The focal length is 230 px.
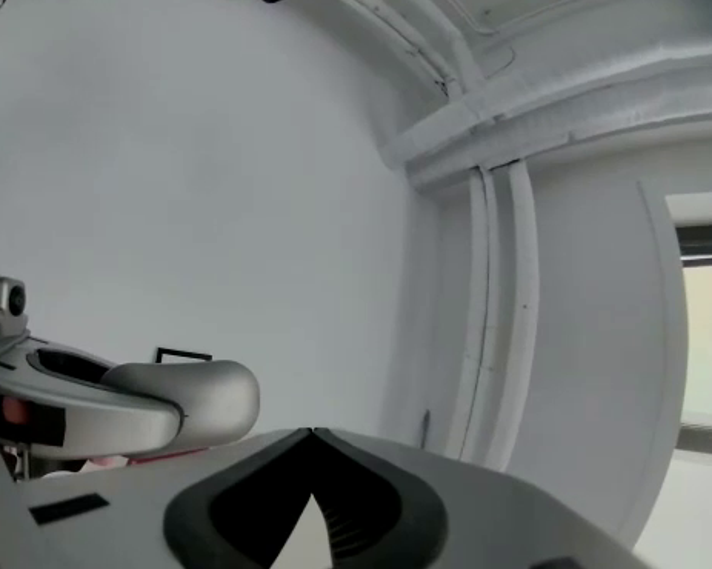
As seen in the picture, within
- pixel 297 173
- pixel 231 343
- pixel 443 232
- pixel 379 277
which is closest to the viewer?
pixel 231 343

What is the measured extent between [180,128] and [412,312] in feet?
3.93

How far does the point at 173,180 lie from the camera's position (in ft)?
1.77

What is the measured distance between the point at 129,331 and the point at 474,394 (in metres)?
1.17

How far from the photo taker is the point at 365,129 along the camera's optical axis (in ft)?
3.56

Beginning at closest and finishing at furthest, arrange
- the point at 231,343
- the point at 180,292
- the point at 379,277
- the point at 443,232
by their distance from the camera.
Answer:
the point at 180,292 → the point at 231,343 → the point at 379,277 → the point at 443,232

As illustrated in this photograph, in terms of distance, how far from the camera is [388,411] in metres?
0.98

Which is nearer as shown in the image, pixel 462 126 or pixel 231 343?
pixel 231 343

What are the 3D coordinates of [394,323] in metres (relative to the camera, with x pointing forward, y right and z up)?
(1.044, 0.176, -0.174)

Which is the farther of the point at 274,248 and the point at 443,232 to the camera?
the point at 443,232

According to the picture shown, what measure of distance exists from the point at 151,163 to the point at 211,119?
0.26 meters

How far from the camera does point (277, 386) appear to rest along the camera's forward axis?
67.3cm

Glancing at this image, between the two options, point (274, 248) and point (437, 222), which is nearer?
point (274, 248)

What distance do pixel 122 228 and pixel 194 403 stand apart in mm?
675

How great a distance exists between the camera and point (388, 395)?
3.223ft

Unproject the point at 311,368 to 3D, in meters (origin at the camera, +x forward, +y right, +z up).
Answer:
(0.760, -0.151, -0.291)

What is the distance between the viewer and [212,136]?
0.63m

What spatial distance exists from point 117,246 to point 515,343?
128.7 centimetres

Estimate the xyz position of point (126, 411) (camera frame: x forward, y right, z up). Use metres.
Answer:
(0.060, -0.096, -0.052)

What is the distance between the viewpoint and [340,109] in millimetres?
1001

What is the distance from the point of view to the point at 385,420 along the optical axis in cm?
96.2

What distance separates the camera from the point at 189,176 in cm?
57.3

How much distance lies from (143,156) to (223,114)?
0.31 m
